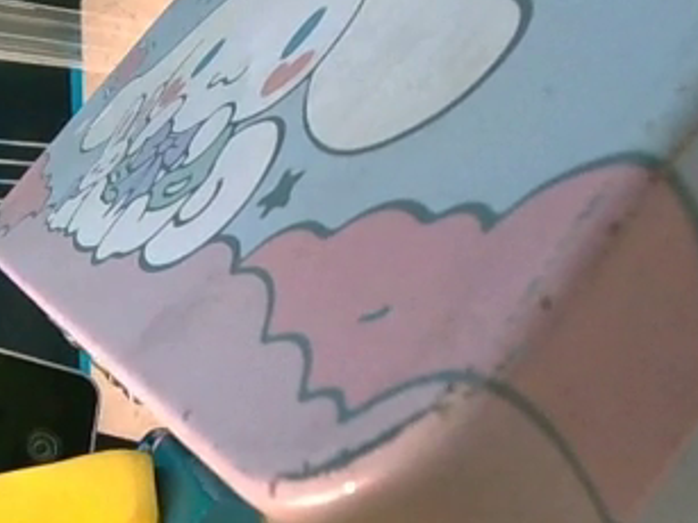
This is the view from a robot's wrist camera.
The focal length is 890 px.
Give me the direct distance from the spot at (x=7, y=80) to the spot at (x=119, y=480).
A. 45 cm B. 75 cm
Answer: B. 75 cm
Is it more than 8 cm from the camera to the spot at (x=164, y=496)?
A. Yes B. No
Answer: A. Yes
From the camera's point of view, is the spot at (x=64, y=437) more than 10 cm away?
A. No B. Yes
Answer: B. Yes
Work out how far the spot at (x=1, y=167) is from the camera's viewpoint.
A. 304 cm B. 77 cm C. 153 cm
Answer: B. 77 cm
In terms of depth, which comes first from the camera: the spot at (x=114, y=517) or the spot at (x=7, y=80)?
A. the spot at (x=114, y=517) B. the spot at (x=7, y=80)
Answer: A. the spot at (x=114, y=517)
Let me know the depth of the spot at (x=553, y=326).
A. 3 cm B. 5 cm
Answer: B. 5 cm
